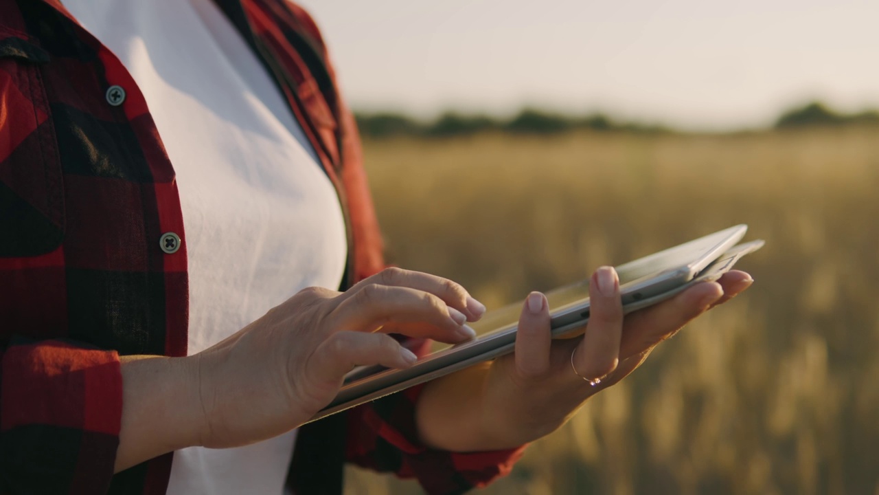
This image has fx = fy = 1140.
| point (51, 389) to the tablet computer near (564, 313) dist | 0.248 m. |
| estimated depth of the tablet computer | 0.562 m. |
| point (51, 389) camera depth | 0.542 m. |
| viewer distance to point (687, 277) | 0.527 m. |
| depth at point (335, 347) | 0.525 m. |
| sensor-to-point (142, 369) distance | 0.562 m. |
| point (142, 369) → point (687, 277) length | 0.266 m. |
